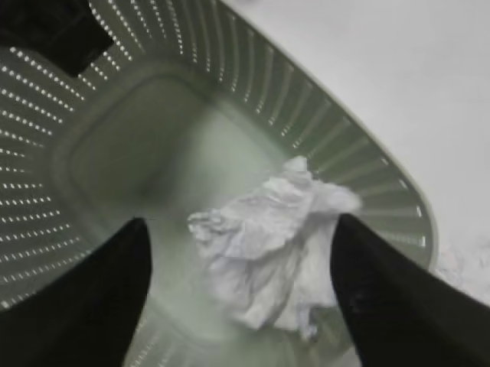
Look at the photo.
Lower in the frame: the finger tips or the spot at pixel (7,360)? The spot at pixel (7,360)
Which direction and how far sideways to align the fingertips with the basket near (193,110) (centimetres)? Left by 3.3 cm
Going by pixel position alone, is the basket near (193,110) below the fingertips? No
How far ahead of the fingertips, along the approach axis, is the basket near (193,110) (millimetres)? Around 168 mm
